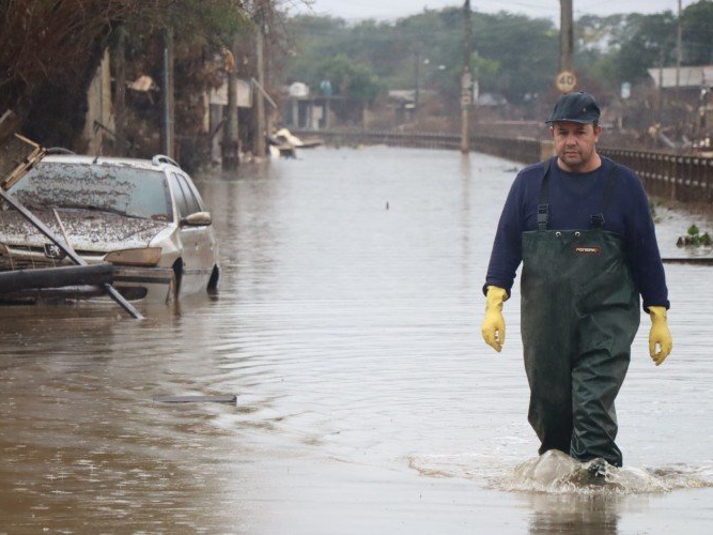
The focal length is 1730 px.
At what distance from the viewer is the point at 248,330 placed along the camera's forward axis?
47.6ft

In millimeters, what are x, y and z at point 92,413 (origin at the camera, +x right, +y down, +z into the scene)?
(-1513, 836, 9877)

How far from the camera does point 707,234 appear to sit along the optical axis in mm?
24704

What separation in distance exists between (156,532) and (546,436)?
2.04 meters

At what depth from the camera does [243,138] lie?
7887cm

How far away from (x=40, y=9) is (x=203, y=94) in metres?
34.6

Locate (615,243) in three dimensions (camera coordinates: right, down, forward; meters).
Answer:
(1.16, -0.11, 7.73)

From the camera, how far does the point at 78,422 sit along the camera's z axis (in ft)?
31.4

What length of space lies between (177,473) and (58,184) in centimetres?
864

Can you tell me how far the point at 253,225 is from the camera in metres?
30.8

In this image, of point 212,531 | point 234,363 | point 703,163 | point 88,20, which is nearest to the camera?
point 212,531

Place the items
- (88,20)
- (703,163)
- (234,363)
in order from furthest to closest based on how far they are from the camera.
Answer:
1. (703,163)
2. (88,20)
3. (234,363)

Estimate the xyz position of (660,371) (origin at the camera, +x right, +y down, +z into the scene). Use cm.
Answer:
(209, 72, 1191)

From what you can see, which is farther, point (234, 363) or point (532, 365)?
point (234, 363)

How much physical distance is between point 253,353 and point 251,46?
59206 millimetres

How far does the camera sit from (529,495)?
25.2ft

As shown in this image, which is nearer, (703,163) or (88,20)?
(88,20)

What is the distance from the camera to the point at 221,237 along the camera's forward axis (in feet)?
90.5

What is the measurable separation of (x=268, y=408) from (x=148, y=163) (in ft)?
23.6

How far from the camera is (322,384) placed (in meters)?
11.3

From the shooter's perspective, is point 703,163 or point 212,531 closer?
point 212,531

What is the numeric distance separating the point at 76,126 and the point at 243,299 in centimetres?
1119

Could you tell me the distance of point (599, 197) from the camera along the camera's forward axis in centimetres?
774
